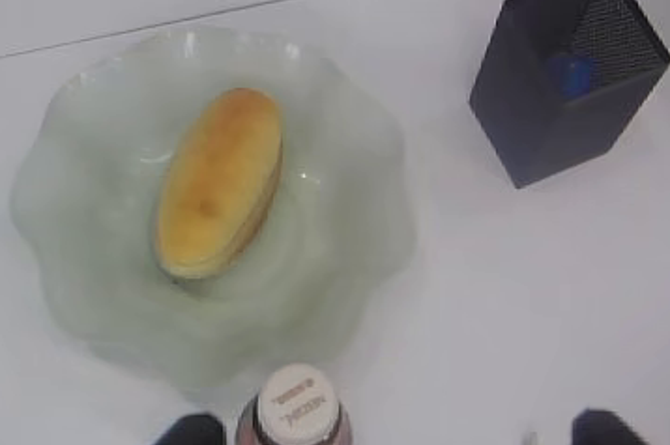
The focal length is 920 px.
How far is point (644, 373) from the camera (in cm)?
55.1
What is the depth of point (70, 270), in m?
0.495
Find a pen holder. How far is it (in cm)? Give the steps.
Pixel: (577, 57)
Opposite edges: (479, 119), (647, 24)
Apparent size = √((647 - 479)² + (119 - 24)²) = 193 px
Real size ≈ 11.8 cm
Distance = focal length × real size / apparent size = 920 × 11.8 / 193 = 56.2 cm
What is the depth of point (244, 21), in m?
0.616
